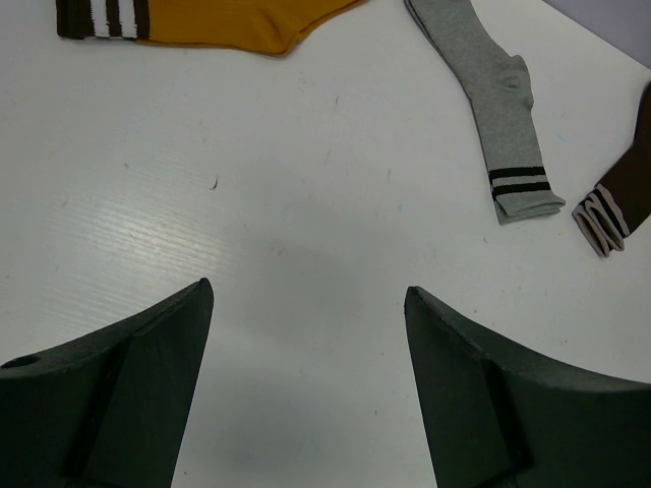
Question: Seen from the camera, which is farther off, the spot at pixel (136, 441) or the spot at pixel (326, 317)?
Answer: the spot at pixel (326, 317)

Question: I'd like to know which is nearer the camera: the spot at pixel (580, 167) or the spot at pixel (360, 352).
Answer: the spot at pixel (360, 352)

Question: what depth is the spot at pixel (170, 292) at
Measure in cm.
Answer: about 31.2 cm

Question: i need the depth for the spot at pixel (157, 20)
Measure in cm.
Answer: about 33.3 cm

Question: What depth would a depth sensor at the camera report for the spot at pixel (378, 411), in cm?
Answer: about 35.1 cm

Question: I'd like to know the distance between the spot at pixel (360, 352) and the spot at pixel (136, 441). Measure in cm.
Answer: about 27.8 cm

